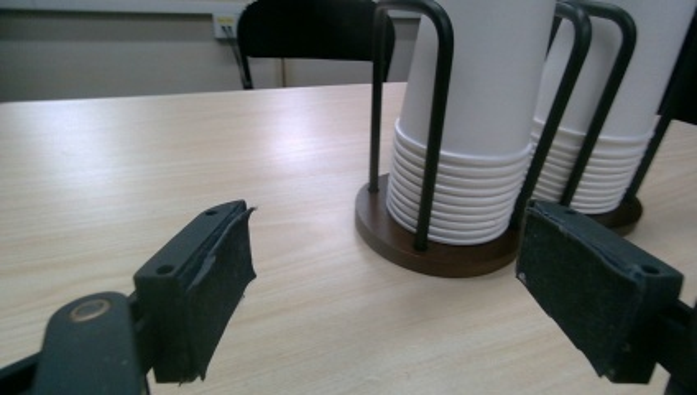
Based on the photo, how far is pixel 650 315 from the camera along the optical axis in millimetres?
63

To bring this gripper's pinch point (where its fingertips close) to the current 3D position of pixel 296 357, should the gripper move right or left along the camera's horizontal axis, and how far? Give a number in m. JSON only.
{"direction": "left", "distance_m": 0.031}

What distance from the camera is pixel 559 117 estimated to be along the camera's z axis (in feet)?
0.582

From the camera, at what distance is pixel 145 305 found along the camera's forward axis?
0.208 ft

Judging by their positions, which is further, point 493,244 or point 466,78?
point 493,244

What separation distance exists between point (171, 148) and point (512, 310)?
0.299 metres

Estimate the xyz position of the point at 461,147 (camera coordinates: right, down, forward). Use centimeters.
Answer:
(5.4, -2.4, 17.3)

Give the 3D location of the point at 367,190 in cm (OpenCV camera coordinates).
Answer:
(1.3, -0.5, 24.9)

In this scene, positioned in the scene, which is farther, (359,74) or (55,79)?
(359,74)

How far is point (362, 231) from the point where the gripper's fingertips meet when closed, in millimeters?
106

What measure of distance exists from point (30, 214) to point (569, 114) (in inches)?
13.45

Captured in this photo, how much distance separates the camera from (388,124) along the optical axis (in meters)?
0.404

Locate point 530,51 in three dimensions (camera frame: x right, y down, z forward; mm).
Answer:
(80, -64, 157)

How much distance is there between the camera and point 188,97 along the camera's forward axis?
1.509ft

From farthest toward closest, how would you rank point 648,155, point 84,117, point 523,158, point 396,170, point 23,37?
1. point 23,37
2. point 84,117
3. point 648,155
4. point 396,170
5. point 523,158

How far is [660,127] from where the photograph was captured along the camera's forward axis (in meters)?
0.224

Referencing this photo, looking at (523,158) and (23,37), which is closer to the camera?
(523,158)

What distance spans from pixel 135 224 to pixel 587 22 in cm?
26.8

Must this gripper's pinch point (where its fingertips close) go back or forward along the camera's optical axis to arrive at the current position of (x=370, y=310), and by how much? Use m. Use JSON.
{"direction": "forward", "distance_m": 0.059}

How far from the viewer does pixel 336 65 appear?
1.583 m

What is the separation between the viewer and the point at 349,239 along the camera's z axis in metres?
0.219

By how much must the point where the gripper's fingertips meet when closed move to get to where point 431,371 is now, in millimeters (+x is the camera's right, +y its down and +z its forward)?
(24, 64, 33)

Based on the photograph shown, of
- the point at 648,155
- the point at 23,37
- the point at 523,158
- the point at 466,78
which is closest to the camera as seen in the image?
the point at 466,78

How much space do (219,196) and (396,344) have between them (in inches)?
6.46

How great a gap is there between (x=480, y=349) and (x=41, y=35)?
1606 millimetres

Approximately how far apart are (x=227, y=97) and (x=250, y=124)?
11.3 centimetres

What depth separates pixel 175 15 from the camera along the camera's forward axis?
1277 mm
